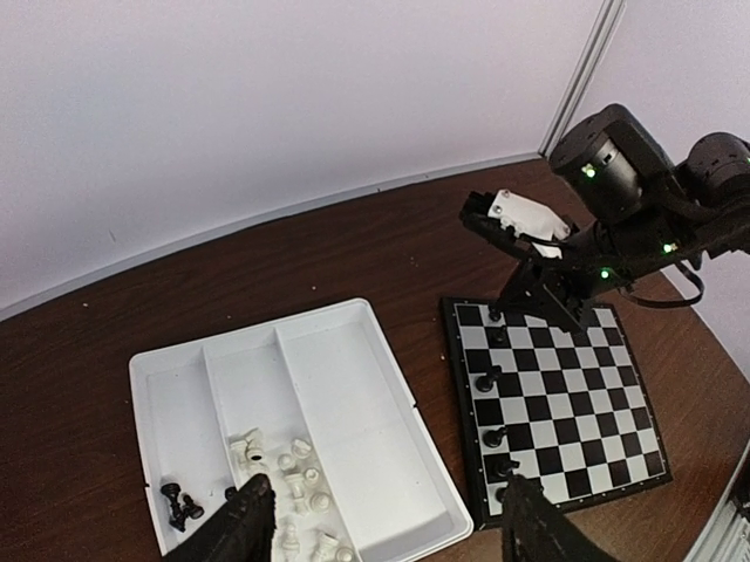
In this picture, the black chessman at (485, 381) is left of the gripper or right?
Right

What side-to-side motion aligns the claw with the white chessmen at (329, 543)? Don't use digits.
Five centimetres left

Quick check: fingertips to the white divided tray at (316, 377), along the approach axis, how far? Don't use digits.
Twenty-seven centimetres

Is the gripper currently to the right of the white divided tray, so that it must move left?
Yes

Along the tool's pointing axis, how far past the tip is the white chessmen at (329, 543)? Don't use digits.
Twelve centimetres

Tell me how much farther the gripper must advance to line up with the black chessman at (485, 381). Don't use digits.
Twenty-eight centimetres

